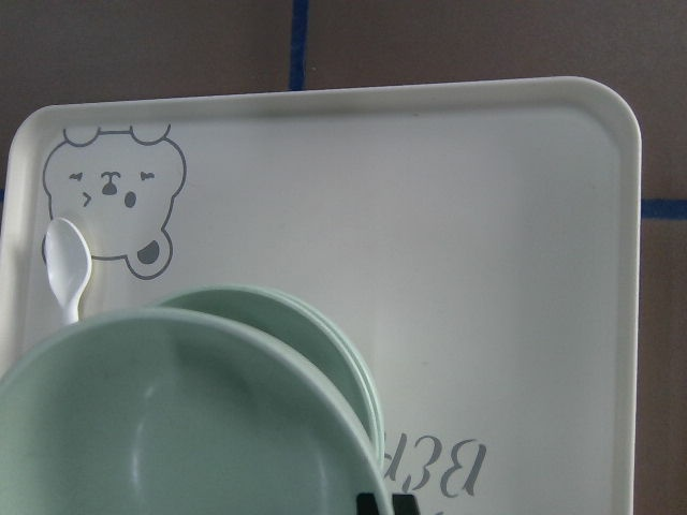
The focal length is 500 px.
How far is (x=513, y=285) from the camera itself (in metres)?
0.252

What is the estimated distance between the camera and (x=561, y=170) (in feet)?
0.819

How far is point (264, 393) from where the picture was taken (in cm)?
20.3

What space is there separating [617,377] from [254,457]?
0.171 meters

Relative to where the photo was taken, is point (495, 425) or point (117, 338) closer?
point (117, 338)

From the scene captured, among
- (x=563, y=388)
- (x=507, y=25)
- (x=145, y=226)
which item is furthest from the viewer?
(x=145, y=226)

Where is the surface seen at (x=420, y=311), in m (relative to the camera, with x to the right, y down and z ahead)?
(0.040, 0.030, 0.263)

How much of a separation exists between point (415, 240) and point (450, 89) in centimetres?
8.3

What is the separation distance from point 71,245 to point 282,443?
0.208 meters

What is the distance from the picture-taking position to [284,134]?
0.293 m

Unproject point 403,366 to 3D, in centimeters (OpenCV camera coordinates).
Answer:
(3.1, 5.9, 26.3)

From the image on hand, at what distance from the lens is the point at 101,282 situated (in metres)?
0.320

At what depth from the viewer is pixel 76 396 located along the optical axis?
19.2 centimetres

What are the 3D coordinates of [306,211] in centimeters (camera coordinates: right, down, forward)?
(-2.2, -2.5, 28.6)

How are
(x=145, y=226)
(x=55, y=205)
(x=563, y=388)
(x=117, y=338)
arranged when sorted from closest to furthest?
(x=117, y=338) → (x=563, y=388) → (x=145, y=226) → (x=55, y=205)

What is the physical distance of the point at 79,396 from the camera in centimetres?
19.2

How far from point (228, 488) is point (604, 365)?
0.592 feet

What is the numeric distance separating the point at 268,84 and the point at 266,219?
0.082 m

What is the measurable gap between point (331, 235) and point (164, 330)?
117 millimetres

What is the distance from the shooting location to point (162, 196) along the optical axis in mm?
313

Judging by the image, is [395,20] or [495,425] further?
[395,20]

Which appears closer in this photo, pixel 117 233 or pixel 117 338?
pixel 117 338

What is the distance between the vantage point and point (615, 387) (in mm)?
235
